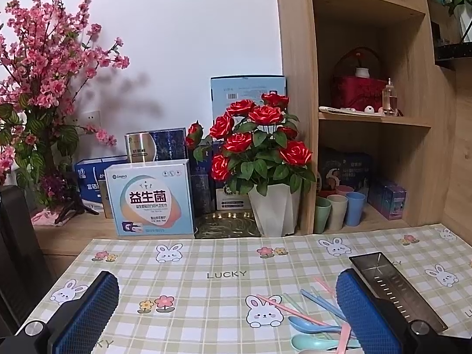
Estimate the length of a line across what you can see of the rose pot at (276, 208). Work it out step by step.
Actual size: about 13.3 cm
Edge pixels: (254, 213), (298, 207)
Size in pixels = sqrt((298 - 254)^2 + (213 - 207)^2) = 44 px
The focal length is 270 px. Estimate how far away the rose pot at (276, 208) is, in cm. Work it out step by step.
Depth = focal length * actual size / size in pixels = 270 * 13.3 / 44 = 81.6 cm
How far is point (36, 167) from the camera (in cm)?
91.3
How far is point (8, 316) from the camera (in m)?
0.542
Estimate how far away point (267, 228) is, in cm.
80.5
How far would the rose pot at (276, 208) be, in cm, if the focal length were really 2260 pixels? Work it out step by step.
Depth = focal length * actual size / size in pixels = 2260 * 13.3 / 44 = 683.1 cm
